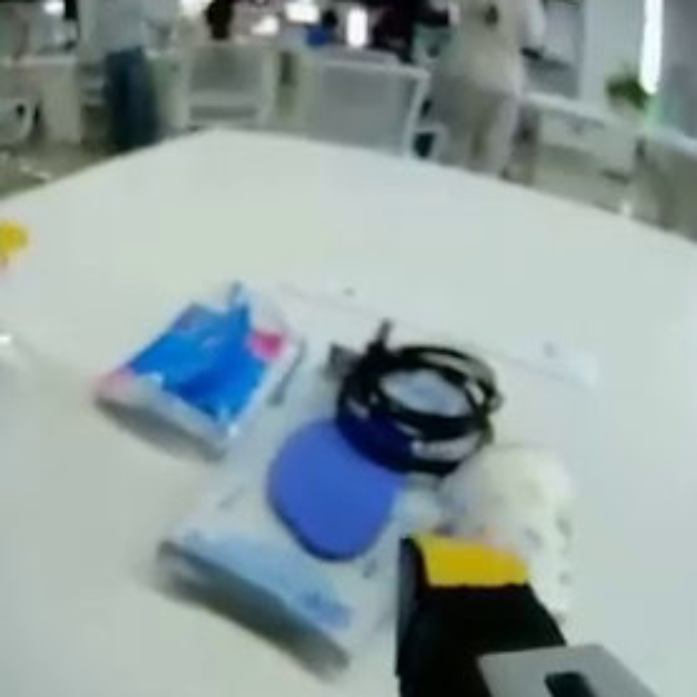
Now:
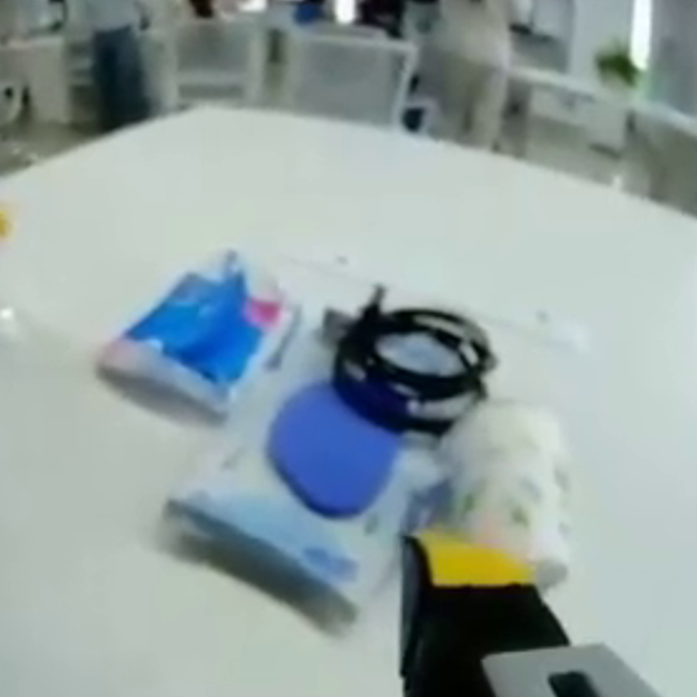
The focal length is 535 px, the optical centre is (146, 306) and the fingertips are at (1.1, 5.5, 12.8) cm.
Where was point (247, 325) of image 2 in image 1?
[250, 359]
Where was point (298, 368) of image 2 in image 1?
[300, 405]
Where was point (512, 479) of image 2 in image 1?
[514, 527]
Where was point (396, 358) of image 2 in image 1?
[401, 396]
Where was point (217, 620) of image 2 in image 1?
[209, 662]
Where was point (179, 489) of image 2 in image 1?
[175, 528]
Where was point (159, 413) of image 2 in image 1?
[157, 449]
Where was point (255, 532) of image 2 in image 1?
[250, 575]
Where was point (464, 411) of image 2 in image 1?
[469, 453]
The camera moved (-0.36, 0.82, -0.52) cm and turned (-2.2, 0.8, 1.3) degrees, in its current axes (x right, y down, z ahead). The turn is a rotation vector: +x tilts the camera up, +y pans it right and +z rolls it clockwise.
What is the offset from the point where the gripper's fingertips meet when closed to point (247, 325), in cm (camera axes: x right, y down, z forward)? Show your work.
In image 1: (250, 359)
Lens distortion: too large to triangulate
Depth: about 38.3 cm
Right of the camera: about 7.4 cm
Down from the camera: about 1.4 cm
Offset = (right, down, depth) - fingertips = (7.4, 1.4, 38.3) - (1.1, 5.5, 12.8) = (6.3, -4.1, 25.5) cm
Is that point where the fingertips would close? no
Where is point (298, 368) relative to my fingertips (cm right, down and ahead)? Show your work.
In image 1: (300, 405)
Lens distortion: too large to triangulate
Depth: about 32.6 cm
Right of the camera: about 9.6 cm
Down from the camera: about 3.9 cm
Offset = (right, down, depth) - fingertips = (9.6, 3.9, 32.6) - (1.1, 5.5, 12.8) = (8.5, -1.6, 19.8) cm
Is that point where the fingertips would close? no
